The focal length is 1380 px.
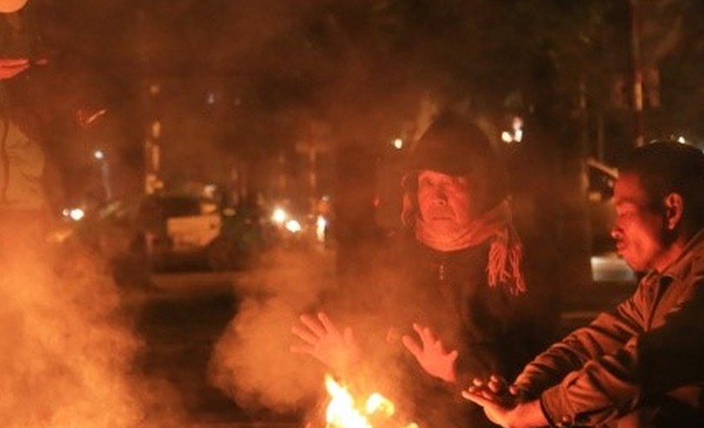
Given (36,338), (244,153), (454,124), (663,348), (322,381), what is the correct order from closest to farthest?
(663,348)
(454,124)
(36,338)
(322,381)
(244,153)

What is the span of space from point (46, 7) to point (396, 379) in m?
6.64

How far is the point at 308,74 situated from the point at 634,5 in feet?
18.3

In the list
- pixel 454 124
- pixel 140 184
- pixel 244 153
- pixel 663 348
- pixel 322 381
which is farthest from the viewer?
pixel 140 184

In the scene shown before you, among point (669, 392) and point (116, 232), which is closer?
point (669, 392)

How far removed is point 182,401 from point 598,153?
78.2ft

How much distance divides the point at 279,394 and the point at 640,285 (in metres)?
5.02

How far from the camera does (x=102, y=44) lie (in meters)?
13.4

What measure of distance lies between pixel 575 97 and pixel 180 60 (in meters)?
4.34

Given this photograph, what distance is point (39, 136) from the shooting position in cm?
643

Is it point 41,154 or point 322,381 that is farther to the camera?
point 322,381

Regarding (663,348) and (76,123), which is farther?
(76,123)

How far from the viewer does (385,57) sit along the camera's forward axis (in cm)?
1289

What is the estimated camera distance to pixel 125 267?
23.3 metres

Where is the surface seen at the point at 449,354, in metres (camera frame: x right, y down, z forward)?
(0.36, 0.53, 5.15)

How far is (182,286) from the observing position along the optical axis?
23551 mm

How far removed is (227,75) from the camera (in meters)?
14.7

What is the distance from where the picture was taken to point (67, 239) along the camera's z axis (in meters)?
22.0

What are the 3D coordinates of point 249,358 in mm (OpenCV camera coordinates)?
(-835, 1170, 11132)

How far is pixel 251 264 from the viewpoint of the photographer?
27855mm

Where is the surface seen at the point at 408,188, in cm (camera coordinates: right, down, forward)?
(25, -11, 600)

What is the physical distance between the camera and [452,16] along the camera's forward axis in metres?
12.3

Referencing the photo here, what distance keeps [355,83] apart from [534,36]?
1.87m
